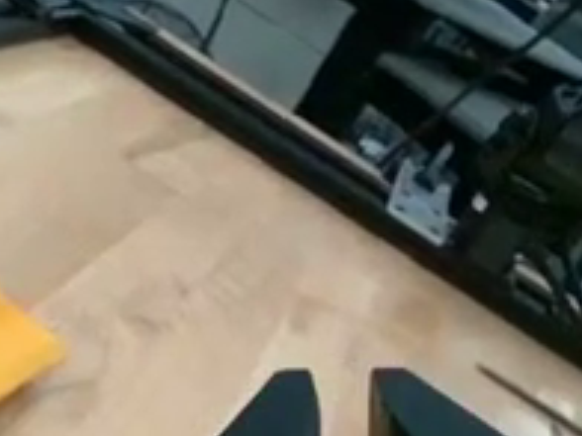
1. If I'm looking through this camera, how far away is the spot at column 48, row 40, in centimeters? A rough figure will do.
around 69 cm
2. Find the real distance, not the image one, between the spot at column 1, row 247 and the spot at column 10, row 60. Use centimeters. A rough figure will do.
around 23 cm
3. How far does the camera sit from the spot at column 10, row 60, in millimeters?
around 612 mm
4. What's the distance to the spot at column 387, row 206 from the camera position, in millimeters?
around 747 mm
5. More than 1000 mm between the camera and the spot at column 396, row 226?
no
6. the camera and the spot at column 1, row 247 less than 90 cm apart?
yes
